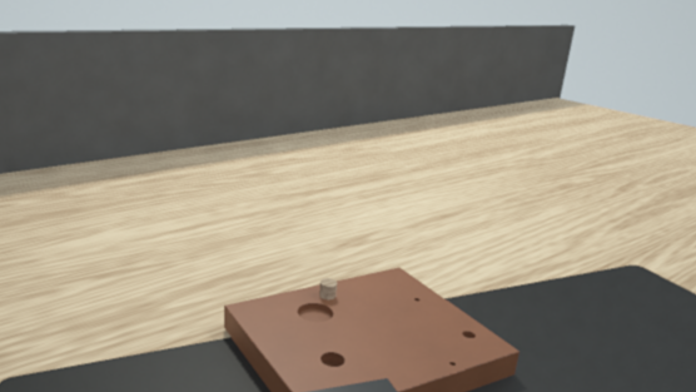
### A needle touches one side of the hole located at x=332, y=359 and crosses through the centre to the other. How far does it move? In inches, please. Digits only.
0.7

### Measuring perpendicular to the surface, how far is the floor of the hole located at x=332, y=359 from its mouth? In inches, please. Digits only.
0.3

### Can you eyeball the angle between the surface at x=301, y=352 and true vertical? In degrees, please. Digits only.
90

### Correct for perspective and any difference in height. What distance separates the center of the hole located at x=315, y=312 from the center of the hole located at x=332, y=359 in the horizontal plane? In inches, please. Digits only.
2.3

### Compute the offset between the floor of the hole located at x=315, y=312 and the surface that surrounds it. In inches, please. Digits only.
0.2

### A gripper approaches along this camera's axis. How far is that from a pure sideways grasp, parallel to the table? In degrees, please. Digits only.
20

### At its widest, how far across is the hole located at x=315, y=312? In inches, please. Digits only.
1.1

